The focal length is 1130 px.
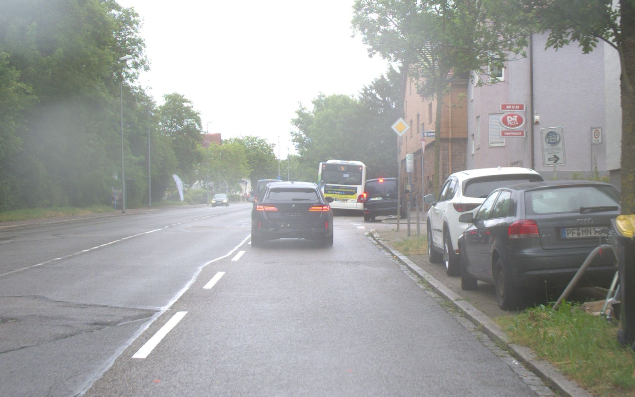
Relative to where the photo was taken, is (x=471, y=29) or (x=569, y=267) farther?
(x=471, y=29)

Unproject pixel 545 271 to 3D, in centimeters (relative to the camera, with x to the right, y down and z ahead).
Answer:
(251, 84, 1238)

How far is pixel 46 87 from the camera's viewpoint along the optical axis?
182ft

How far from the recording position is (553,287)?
12.5 m

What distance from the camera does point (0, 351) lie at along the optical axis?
958 cm

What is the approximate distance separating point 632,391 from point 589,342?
1.66 m

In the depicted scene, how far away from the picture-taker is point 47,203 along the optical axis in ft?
191

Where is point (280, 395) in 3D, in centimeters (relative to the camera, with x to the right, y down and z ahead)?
(-25, 139, 789)

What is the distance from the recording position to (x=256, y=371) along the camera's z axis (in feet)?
28.6

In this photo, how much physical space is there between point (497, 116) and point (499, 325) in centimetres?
3744

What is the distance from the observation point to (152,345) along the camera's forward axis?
10171 millimetres

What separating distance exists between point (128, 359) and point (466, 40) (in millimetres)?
15797

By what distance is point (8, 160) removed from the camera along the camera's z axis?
193 feet

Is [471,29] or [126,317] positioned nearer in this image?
[126,317]

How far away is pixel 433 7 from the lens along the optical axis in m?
24.5

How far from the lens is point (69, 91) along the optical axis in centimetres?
5975

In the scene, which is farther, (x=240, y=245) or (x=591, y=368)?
(x=240, y=245)

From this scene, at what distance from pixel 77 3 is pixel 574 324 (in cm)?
5042

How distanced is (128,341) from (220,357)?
109 cm

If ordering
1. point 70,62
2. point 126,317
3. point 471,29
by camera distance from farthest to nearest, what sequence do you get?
1. point 70,62
2. point 471,29
3. point 126,317

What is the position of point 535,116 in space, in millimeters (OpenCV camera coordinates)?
(8664, -3060, 44660)

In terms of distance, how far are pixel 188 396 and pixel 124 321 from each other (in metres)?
4.09

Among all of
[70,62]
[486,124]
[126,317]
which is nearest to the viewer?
[126,317]
